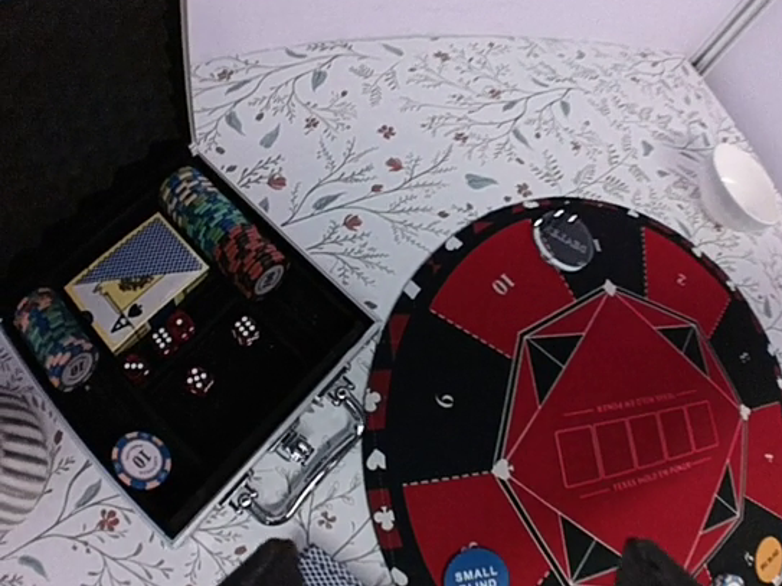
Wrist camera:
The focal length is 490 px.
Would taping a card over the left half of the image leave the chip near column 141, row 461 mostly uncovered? no
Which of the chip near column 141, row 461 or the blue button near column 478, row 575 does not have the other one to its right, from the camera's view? the blue button
